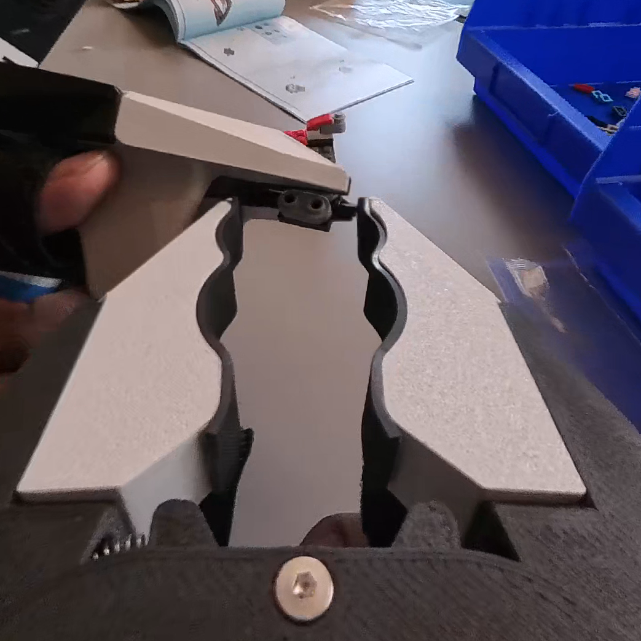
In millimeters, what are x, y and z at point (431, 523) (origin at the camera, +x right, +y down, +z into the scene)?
(13, 24, 64)

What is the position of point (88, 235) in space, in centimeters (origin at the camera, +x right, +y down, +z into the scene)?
(-6.6, -2.5, 13.7)

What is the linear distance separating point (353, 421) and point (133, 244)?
11.6 centimetres

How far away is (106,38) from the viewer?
1.462 ft

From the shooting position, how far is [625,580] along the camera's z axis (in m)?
0.06

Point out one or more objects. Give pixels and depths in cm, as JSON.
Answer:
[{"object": "counter", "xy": [405, 157], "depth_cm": 33.5}]

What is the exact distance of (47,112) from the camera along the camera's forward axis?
0.405ft

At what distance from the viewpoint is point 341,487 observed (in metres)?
0.19

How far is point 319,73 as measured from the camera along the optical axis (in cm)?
41.3

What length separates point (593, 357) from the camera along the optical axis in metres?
0.23

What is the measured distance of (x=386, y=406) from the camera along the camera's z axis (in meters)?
0.08

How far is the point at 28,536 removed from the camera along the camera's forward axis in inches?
2.40
